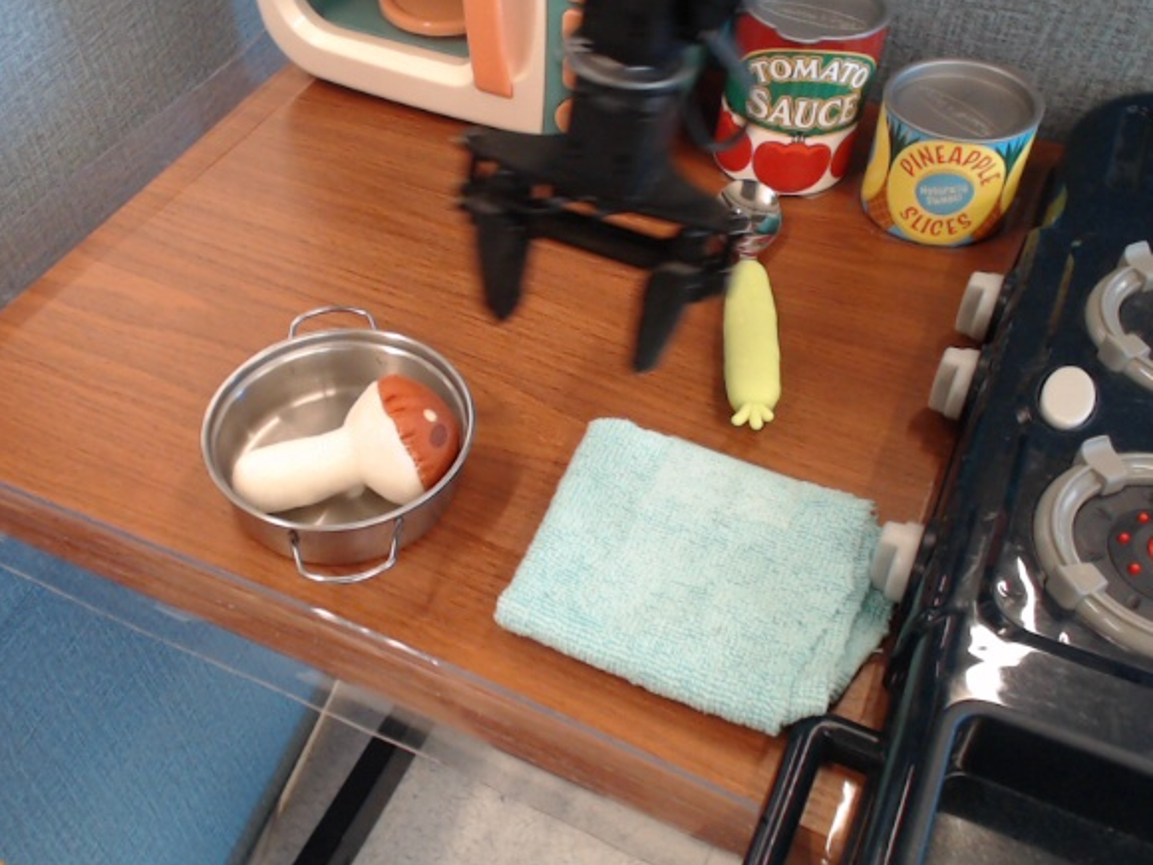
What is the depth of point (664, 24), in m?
0.351
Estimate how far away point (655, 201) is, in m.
0.396
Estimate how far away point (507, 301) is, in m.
0.447
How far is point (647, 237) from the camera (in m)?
0.412
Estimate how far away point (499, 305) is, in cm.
43.8
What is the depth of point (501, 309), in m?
0.443
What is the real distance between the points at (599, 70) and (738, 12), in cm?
4.9
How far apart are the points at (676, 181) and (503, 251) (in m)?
0.064
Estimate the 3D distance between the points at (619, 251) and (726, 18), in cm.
8.5
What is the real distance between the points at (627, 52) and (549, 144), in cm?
5.9
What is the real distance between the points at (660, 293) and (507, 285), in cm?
6.2
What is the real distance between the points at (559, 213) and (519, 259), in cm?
3.2
